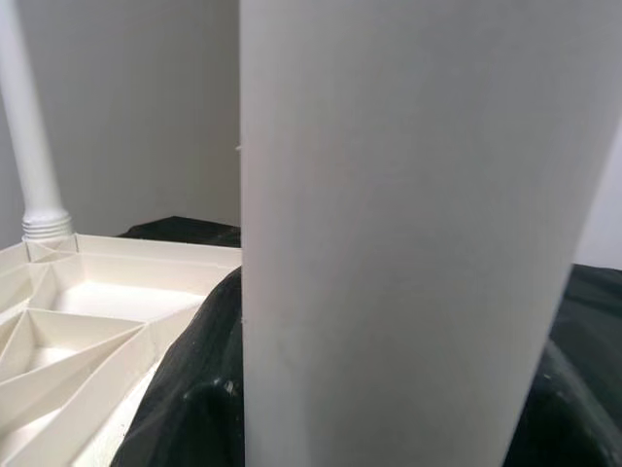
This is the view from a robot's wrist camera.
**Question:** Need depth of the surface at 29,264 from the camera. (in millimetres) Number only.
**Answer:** 409

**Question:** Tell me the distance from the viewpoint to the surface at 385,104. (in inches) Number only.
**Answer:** 1.9

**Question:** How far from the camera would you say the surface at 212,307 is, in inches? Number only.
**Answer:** 2.7

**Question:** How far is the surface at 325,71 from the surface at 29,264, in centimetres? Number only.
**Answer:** 47.2

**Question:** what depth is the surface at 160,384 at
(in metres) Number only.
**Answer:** 0.060

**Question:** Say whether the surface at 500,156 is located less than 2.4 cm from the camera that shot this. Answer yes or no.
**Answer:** No.

